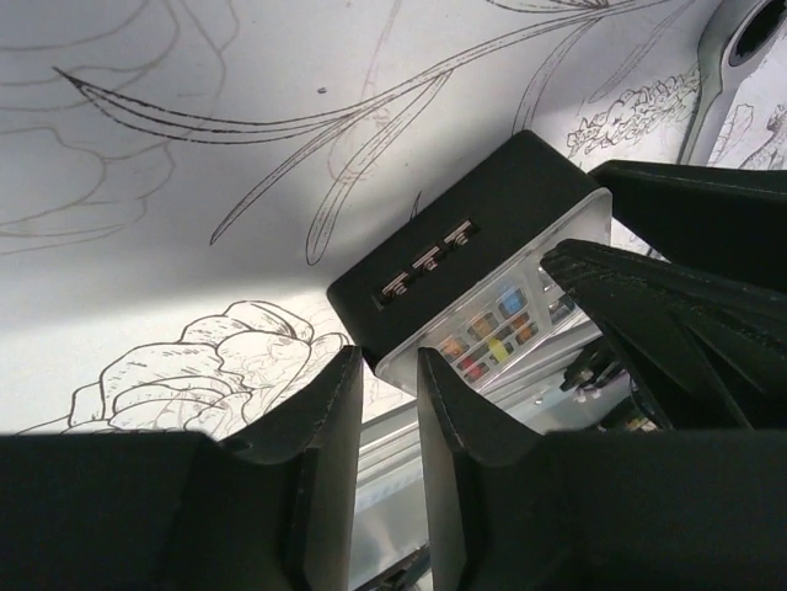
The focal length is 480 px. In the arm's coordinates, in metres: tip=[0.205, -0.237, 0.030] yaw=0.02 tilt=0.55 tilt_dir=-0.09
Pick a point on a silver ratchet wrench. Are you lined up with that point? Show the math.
Silver ratchet wrench: at (742, 31)
Going straight down, the gripper lands at: (374, 355)
Gap right in the image ≈ 0.156 m
Gap up in the image ≈ 0.054 m
Image right, in the arm's axes = (cos(yaw), sin(yaw)) = (cos(0.02), sin(0.02)) = (1.000, 0.020)
Image up, in the arm's axes = (-sin(yaw), cos(yaw)) = (-0.020, 1.000)
Move = gap right * image right + gap up * image up = 0.156 * (1.000, 0.020) + 0.054 * (-0.020, 1.000) = (0.155, 0.057) m
Target = tip + move = (0.205, -0.237) + (0.155, 0.057) = (0.360, -0.180) m
Length of the move = sqrt(0.155^2 + 0.057^2) = 0.165 m
Lined up (within 0.02 m)? 0.165 >= 0.02, so no
